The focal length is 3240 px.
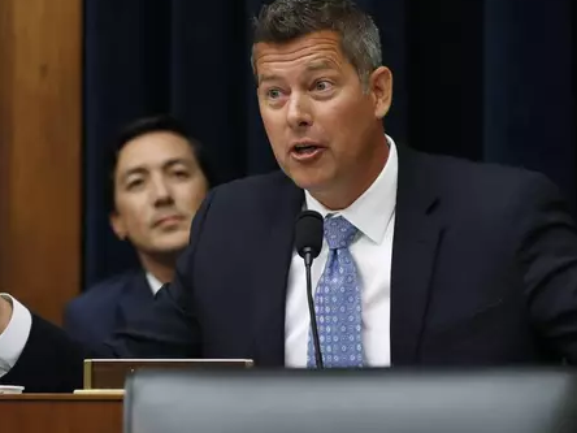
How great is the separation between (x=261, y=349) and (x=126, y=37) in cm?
248

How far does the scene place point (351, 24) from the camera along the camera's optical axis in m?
5.32

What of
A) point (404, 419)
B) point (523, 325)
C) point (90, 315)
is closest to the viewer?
point (404, 419)

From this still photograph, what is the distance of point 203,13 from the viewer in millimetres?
7481

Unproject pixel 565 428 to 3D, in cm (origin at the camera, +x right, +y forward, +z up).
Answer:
(19, 223, -15)

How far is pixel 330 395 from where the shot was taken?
2.36 m

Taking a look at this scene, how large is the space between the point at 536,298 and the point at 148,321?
2.32ft

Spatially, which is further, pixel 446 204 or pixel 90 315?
pixel 90 315

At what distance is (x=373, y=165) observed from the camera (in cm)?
539

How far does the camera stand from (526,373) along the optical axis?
227 centimetres

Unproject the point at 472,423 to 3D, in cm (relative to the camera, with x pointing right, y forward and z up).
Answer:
(13, 228, -15)

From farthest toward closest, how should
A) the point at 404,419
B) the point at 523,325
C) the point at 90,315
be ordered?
1. the point at 90,315
2. the point at 523,325
3. the point at 404,419

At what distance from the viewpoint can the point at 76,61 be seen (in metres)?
7.69

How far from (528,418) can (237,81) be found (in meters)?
5.30

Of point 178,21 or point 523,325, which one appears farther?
point 178,21

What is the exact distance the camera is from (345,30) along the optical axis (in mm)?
5300

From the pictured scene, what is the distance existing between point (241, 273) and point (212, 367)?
1223 mm

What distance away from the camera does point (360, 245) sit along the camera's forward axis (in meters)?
5.26

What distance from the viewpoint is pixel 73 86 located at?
7.67m

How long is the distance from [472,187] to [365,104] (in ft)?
0.73

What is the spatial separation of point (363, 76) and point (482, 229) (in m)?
0.34

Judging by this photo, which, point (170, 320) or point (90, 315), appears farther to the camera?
point (90, 315)

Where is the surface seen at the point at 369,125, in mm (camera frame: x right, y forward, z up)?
(134, 5347, 150)
